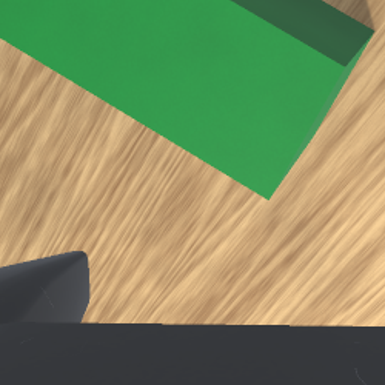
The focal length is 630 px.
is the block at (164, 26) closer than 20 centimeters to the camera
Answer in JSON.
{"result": true}
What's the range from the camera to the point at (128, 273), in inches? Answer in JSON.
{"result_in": 11.3}
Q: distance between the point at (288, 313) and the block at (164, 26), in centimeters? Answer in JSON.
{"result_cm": 14.1}
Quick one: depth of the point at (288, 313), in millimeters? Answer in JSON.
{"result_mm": 263}
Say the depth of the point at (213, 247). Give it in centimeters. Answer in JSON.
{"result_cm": 26.5}
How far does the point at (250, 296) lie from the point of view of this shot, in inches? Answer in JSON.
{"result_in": 10.5}
